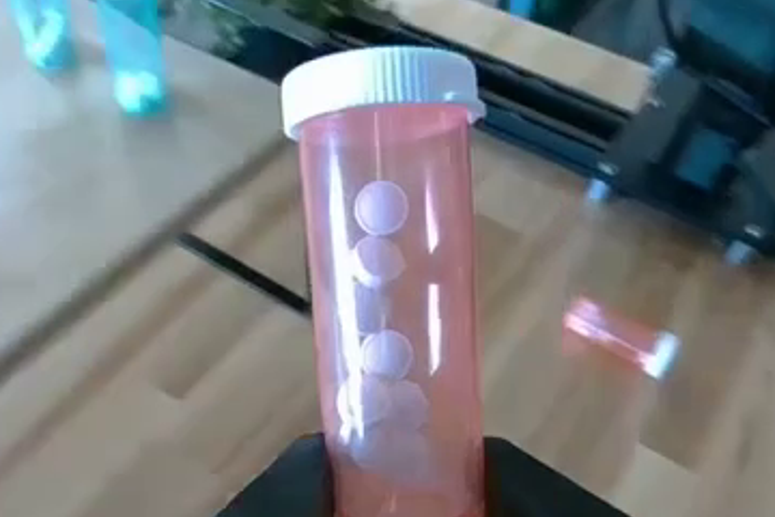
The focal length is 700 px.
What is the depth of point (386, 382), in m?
0.094
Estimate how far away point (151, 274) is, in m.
0.444
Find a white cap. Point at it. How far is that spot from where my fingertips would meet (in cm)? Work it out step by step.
Where the fingertips would meet: pixel (415, 472), depth: about 11.0 cm
White cap: pixel (382, 87), depth: about 9.0 cm
Ahead = object depth - fingertip depth = 9.0 - 11.0 = -2.0 cm
Right of the fingertips: about -0.6 cm
Down from the fingertips: about -5.3 cm
Total distance = sqrt(ahead^2 + right^2 + down^2) = sqrt((-2.0)^2 + (-0.6)^2 + (-5.3)^2) = 5.7 cm
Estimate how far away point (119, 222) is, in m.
0.264
